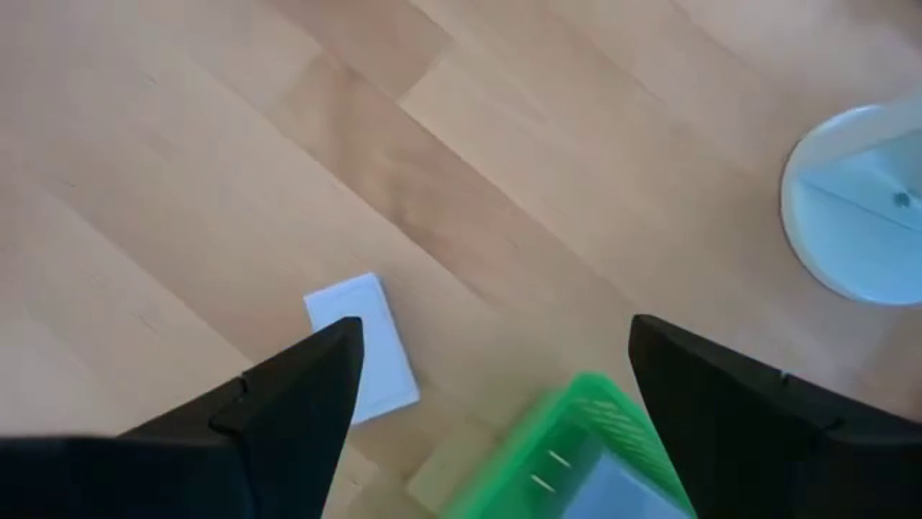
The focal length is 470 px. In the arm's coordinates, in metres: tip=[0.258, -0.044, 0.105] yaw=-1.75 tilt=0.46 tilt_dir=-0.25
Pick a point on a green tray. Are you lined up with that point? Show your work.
Green tray: at (578, 431)
Where the gripper would land: (472, 318)
Offset right in the picture ≈ 0.050 m
Offset up in the picture ≈ -0.053 m
Picture right, in the arm's axes = (cos(yaw), sin(yaw)) = (cos(-1.75), sin(-1.75)) = (-0.178, -0.984)
Picture up, in the arm's axes = (-sin(yaw), cos(yaw)) = (0.984, -0.178)
Move = offset right × picture right + offset up × picture up = 0.050 × (-0.178, -0.984) + (-0.053) × (0.984, -0.178) = (-0.061, -0.040) m
Target = tip + move = (0.258, -0.044) + (-0.061, -0.040) = (0.197, -0.084) m
Distance to move = √((-0.061)² + (-0.040)²) = 0.073 m
Lined up (within 0.02 m)? 0.073 ≥ 0.02, so no
